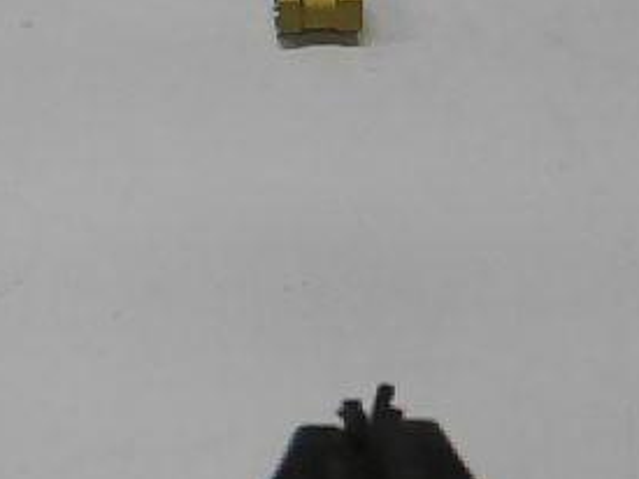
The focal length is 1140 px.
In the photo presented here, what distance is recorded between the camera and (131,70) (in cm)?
44.6

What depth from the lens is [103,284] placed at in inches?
15.14

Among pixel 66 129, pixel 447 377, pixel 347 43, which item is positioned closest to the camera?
pixel 447 377

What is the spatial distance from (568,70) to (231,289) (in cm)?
17.0

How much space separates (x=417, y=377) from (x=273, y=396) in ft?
0.154

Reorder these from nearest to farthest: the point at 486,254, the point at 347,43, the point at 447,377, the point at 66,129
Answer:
the point at 447,377 < the point at 486,254 < the point at 66,129 < the point at 347,43

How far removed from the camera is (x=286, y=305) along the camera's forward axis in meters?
0.382

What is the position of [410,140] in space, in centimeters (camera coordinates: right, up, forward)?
(3.4, 3.7, 43.0)

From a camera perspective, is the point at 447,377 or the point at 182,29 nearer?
the point at 447,377

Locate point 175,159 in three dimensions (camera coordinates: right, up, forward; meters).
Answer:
(-0.053, 0.029, 0.420)

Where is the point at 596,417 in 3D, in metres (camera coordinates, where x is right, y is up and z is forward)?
(0.088, -0.057, 0.361)

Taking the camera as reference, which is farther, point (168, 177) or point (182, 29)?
point (182, 29)

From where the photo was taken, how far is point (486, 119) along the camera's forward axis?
43.8 cm

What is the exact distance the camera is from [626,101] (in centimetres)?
44.7

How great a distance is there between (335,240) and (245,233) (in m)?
0.032

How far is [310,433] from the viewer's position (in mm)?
127

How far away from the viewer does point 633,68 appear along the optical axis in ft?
1.504

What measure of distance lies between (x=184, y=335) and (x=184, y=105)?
0.103 meters

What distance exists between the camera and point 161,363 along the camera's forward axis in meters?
0.367

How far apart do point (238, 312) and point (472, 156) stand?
0.111 meters

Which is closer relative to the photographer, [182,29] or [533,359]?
[533,359]

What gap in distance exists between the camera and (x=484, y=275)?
1.290 feet

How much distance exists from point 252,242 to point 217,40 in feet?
0.337
